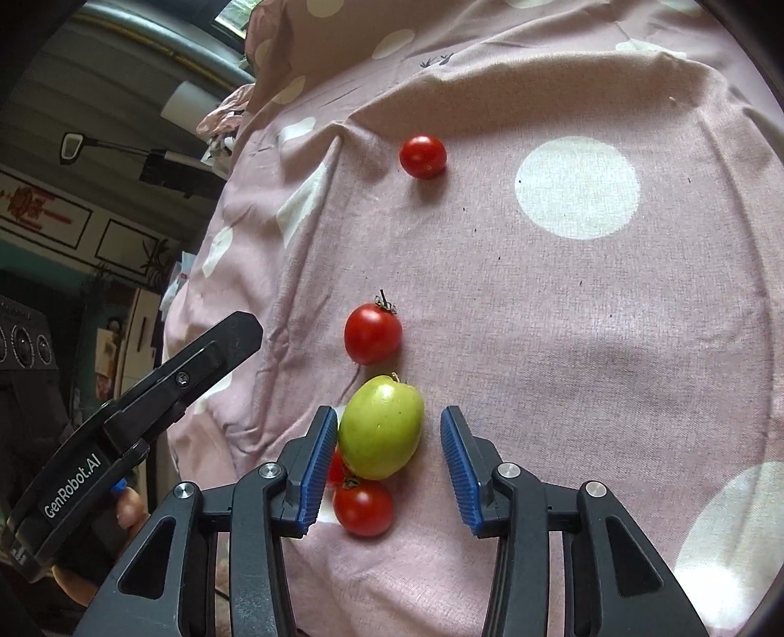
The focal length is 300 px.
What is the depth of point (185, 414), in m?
0.27
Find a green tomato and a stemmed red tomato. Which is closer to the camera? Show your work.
Green tomato: at (380, 430), depth ≈ 11.3 cm
Stemmed red tomato: at (372, 333), depth ≈ 13.8 cm
Depths: 11.3 < 13.8
Closer: green tomato
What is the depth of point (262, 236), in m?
0.25
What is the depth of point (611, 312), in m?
0.10
